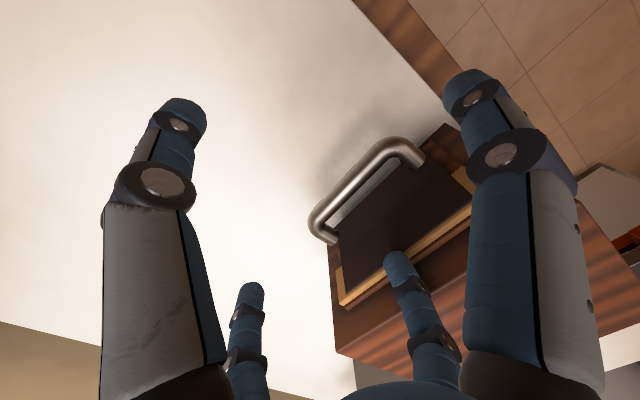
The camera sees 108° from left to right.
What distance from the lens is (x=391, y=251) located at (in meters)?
0.178

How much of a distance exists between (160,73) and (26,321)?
0.486m

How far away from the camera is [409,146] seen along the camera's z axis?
0.171 m

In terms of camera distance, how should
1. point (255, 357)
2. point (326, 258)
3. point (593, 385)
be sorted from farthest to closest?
point (326, 258)
point (255, 357)
point (593, 385)

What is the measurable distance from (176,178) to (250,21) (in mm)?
171

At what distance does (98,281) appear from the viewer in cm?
33.1

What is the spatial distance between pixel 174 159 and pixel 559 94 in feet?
4.564

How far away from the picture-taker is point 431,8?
782 mm

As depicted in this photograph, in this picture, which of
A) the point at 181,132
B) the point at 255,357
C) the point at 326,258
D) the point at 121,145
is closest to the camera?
the point at 181,132

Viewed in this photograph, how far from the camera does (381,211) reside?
21.3 cm

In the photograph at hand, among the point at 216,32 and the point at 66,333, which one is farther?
the point at 66,333

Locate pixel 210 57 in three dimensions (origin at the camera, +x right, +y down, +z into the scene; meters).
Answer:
(-0.088, -0.114, 0.190)

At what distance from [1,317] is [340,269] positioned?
0.551m

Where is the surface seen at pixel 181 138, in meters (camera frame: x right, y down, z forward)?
(-0.047, -0.021, 0.081)

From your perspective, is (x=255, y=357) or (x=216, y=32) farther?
(x=216, y=32)

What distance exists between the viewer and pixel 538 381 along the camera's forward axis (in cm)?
3.4

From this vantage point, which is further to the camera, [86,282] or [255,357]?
[86,282]

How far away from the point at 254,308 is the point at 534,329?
14.6 cm

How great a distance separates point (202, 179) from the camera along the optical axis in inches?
9.81

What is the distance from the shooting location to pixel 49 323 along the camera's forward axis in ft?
1.255

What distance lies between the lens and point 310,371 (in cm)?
51.3

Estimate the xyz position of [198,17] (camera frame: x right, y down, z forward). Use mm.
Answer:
(-90, -136, 176)

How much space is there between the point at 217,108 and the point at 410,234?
0.194 m
